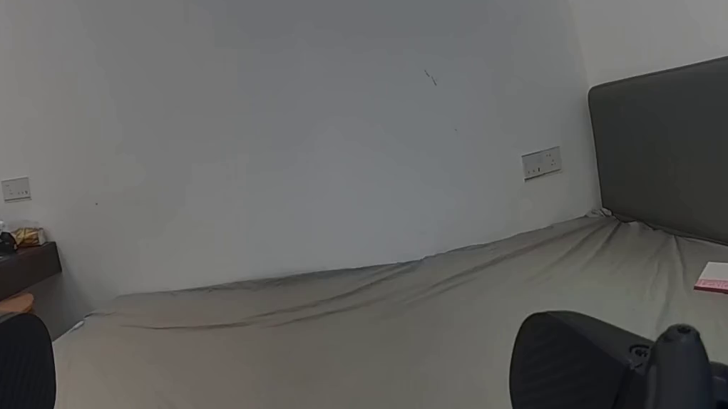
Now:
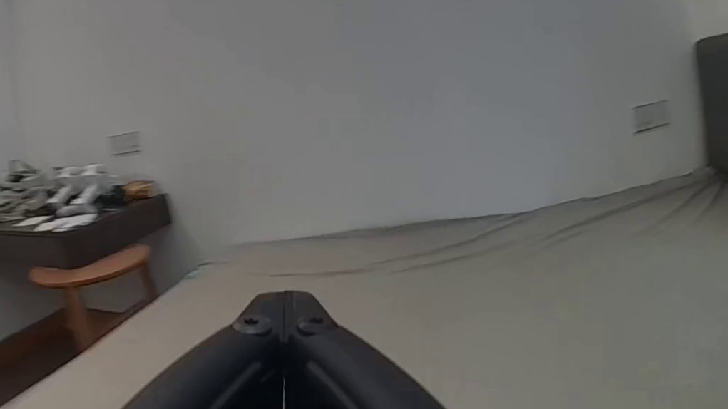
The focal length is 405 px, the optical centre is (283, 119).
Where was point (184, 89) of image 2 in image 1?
[74, 136]
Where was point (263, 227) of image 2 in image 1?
[151, 278]
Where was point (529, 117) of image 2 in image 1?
[414, 168]
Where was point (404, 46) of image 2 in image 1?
[289, 100]
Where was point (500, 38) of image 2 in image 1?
[385, 92]
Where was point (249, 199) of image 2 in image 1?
[136, 250]
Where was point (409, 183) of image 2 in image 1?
[294, 235]
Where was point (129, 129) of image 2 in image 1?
[21, 174]
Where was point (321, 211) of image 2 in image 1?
[208, 263]
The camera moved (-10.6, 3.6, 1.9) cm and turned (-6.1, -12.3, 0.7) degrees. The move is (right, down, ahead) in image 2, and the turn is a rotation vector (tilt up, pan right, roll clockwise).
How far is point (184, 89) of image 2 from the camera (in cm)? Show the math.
In image 1: (74, 136)
Lens distortion: too large to triangulate
Depth by eye: about 168.2 cm
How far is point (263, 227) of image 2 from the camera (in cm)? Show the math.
In image 1: (151, 278)
Lens distortion: too large to triangulate
Depth by eye: about 160.7 cm
